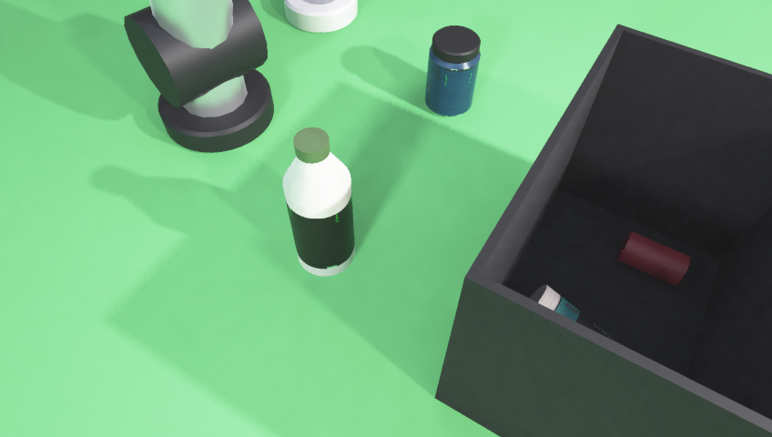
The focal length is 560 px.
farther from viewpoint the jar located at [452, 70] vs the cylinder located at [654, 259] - the jar
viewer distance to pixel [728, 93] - 47 cm
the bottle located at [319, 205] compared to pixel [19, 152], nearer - the bottle located at [319, 205]
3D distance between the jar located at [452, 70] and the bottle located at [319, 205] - 28 cm
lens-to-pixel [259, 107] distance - 69 cm
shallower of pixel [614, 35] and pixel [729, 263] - pixel [614, 35]
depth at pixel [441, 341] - 55 cm
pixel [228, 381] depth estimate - 52 cm
